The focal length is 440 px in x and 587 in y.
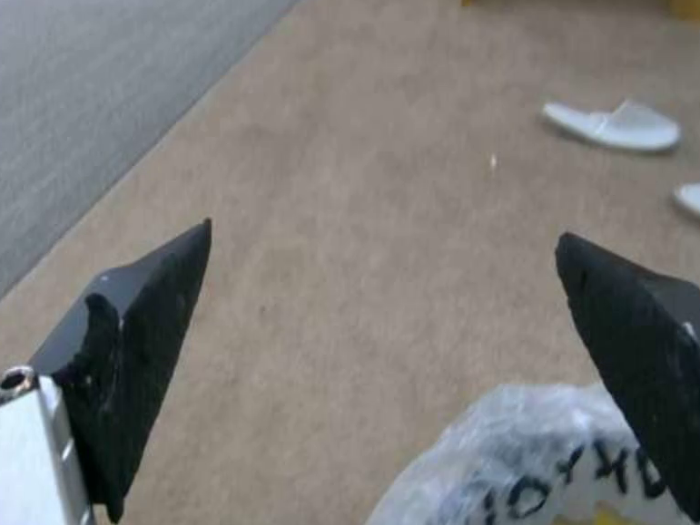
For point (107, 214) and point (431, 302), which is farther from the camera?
point (107, 214)

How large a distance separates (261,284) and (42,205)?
0.468m

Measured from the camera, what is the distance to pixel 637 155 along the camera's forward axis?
0.849m

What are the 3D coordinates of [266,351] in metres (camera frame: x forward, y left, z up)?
(0.586, 0.109, -0.088)

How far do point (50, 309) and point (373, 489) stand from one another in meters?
0.508

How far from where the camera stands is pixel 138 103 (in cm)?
104.8

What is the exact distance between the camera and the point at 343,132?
3.044 ft

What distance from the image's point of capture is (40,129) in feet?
3.224

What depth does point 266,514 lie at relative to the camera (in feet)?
1.511

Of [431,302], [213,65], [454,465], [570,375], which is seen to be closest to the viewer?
[454,465]

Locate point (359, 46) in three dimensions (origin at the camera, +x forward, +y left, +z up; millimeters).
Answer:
(1219, -28, 453)

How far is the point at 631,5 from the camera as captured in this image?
54.80 inches

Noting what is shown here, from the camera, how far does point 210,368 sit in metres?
0.573

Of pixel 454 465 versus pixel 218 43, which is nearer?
pixel 454 465

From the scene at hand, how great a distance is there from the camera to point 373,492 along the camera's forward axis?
0.469 m

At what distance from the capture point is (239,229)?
2.430ft

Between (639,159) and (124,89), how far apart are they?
1171 millimetres

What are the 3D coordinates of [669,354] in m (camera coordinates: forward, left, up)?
(0.087, -0.064, -0.014)

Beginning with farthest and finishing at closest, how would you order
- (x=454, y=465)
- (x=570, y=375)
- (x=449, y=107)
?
1. (x=449, y=107)
2. (x=570, y=375)
3. (x=454, y=465)

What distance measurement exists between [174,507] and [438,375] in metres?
0.319

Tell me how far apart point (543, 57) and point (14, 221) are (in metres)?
1.223

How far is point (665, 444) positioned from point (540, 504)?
13.5cm

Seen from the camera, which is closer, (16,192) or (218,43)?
(16,192)
